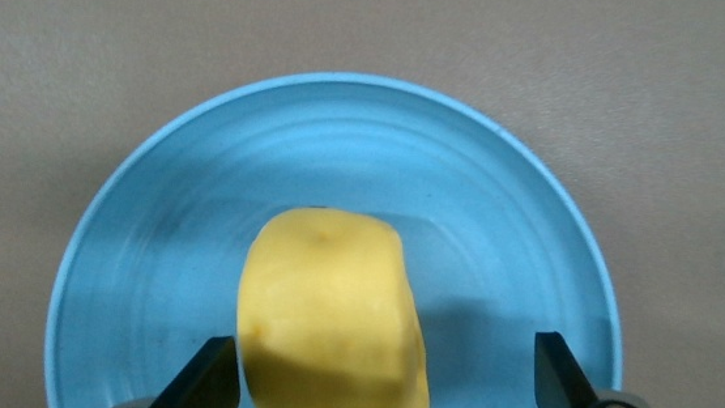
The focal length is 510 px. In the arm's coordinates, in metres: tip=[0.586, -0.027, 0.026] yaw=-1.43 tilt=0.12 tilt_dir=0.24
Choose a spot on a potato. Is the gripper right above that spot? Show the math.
Potato: pixel (332, 345)
Where the gripper would land: (388, 355)
Gap right in the image ≈ -0.014 m
Gap up in the image ≈ 0.011 m
Image right, in the arm's axes = (cos(yaw), sin(yaw)) = (cos(-1.43), sin(-1.43)) = (0.140, -0.990)
Image up, in the arm's axes = (-sin(yaw), cos(yaw)) = (0.990, 0.140)
Move = gap right × image right + gap up × image up = -0.014 × (0.140, -0.990) + 0.011 × (0.990, 0.140) = (0.009, 0.015) m
Target = tip + move = (0.586, -0.027) + (0.009, 0.015) = (0.595, -0.012) m
Distance to move = √(0.009² + 0.015²) = 0.017 m
Lined up (within 0.02 m)? 0.017 < 0.02, so yes
